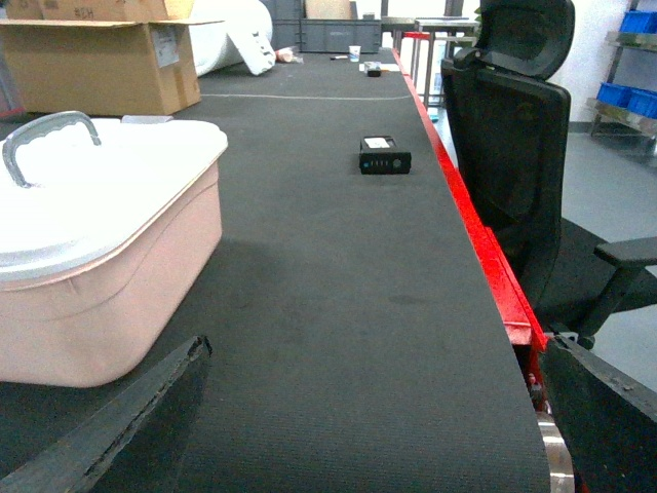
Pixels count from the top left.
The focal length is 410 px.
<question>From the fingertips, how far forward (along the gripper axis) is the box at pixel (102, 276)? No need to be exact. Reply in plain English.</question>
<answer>The along-axis distance from the fingertips to the box at pixel (102, 276) works out to 17 centimetres.</answer>
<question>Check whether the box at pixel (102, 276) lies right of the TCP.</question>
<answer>no</answer>
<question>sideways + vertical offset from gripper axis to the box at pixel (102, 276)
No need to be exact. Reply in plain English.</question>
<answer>To line the gripper up with the box at pixel (102, 276) in its own frame, it should move 18 centimetres to the left and 9 centimetres down.</answer>
